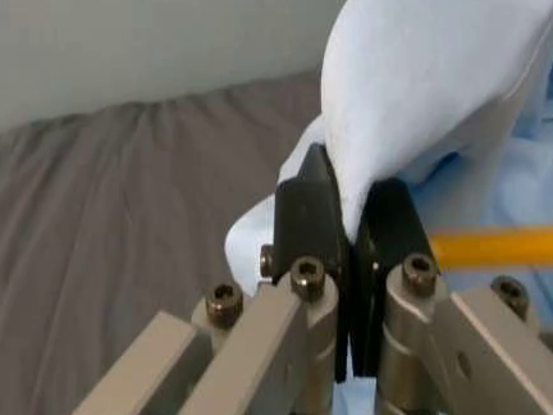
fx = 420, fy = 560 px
Operator: What's the as-the-crow-flies distance from pixel (297,54) to pixel (99,23) in cm? Tell me briefly.
Robot: Straight line: 27.3 centimeters.
Operator: Give me the depth of pixel (243,106). [cm] Tell me briefly.
Robot: The camera is 57.5 centimeters from pixel (243,106).
Operator: I want to know how far pixel (252,58) is from the camera. [cm] Tell me briefly.
Robot: 59.3 centimeters from the camera.
Operator: Could you estimate how far pixel (297,54) is from the camera in cm? Tell me briefly.
Robot: The depth is 58.4 centimeters.
Operator: Find the distance between pixel (106,73) and the camera. [cm] Tell me briefly.
Robot: Maybe 61.8 centimeters.
Operator: Along the viewing direction, how far away is pixel (282,85) in cm? Tell me briefly.
Robot: I'd estimate 57.7 centimeters.
Operator: Depth reading at pixel (76,59) in cm? Tell me briefly.
Robot: 60.3 centimeters, roughly.
Operator: the depth at pixel (99,23) in cm? Tell me briefly.
Robot: 55.8 centimeters or so.
